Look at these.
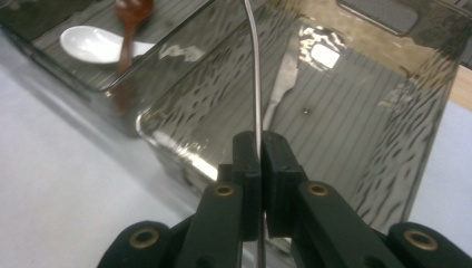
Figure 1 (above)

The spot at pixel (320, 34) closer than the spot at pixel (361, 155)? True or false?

False.

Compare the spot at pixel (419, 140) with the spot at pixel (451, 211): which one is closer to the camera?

The spot at pixel (419, 140).

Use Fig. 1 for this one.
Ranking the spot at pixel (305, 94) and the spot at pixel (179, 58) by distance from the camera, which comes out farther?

The spot at pixel (305, 94).

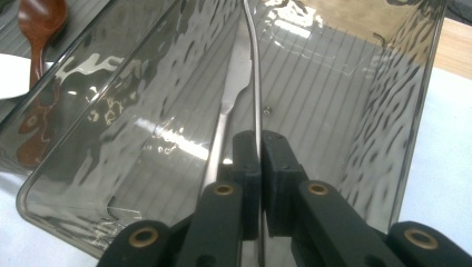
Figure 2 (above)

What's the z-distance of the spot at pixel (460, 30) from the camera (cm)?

About 25.3 centimetres.

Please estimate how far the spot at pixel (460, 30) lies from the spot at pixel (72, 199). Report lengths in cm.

About 37.7 centimetres.

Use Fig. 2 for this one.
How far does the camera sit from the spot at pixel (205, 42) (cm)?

About 20.9 centimetres.

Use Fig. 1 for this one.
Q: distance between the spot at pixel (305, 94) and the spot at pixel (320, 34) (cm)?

About 9.2 centimetres.

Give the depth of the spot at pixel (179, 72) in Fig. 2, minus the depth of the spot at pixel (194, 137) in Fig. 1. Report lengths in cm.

-3.0 centimetres.

